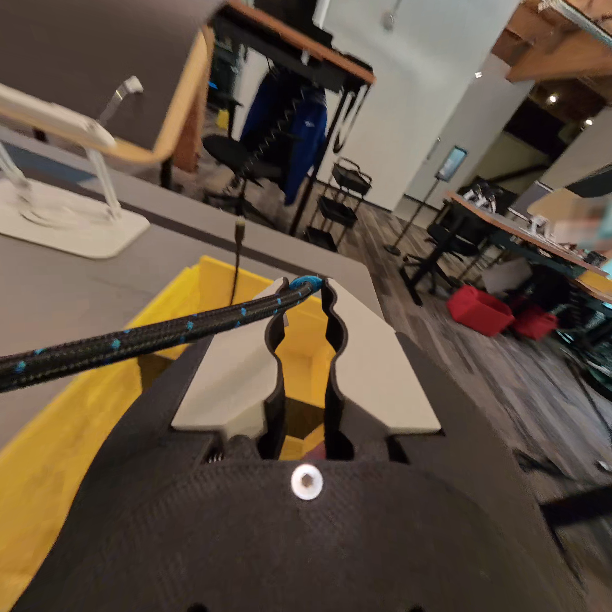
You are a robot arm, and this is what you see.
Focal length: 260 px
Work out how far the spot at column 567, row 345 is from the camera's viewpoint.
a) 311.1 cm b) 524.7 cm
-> a
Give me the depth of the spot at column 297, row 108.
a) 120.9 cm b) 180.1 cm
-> b
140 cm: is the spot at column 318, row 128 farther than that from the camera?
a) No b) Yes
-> b
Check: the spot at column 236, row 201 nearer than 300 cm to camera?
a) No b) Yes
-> b
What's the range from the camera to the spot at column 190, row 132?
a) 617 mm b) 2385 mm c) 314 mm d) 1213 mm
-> b
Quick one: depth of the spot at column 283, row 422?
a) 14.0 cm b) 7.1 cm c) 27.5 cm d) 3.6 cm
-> c
